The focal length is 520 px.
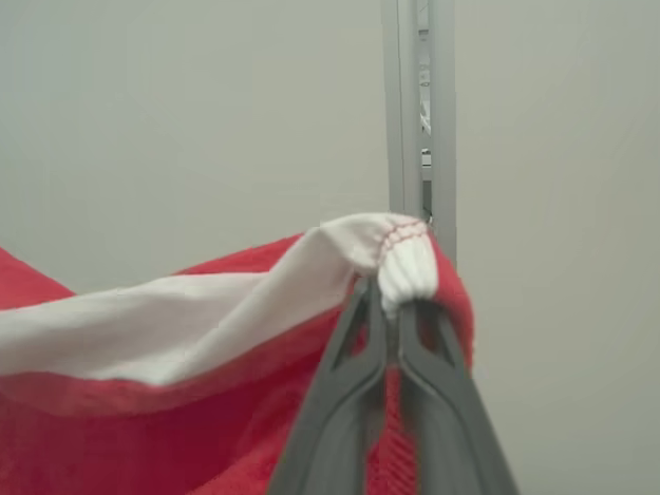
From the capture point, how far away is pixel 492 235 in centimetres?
52.4

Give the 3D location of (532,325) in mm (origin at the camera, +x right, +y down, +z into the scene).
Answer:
(206, 81, 521)

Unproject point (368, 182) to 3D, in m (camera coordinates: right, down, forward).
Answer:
(0.041, -0.072, 0.571)

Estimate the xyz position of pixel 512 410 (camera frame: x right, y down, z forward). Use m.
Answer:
(0.193, 0.174, 0.550)

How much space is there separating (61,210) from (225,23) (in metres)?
0.424

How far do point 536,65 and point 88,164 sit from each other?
0.646 metres

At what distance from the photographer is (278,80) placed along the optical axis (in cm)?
60.0

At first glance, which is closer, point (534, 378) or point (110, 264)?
point (534, 378)

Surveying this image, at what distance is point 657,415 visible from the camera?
0.472 meters

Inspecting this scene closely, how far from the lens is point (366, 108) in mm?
553

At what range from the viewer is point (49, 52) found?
785 millimetres

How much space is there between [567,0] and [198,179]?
0.486m

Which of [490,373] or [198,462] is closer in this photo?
[198,462]

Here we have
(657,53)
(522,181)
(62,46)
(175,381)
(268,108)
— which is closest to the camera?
(175,381)

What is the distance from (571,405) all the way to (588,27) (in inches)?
14.50

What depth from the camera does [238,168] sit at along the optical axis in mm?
656

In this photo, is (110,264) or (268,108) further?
(110,264)

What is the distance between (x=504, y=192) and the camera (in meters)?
0.507

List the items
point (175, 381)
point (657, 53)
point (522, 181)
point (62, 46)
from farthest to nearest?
1. point (62, 46)
2. point (522, 181)
3. point (657, 53)
4. point (175, 381)

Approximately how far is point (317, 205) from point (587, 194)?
0.972ft

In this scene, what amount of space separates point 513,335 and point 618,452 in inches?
5.82

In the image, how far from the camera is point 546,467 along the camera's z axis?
54.0 centimetres

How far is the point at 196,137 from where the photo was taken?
2.227 feet
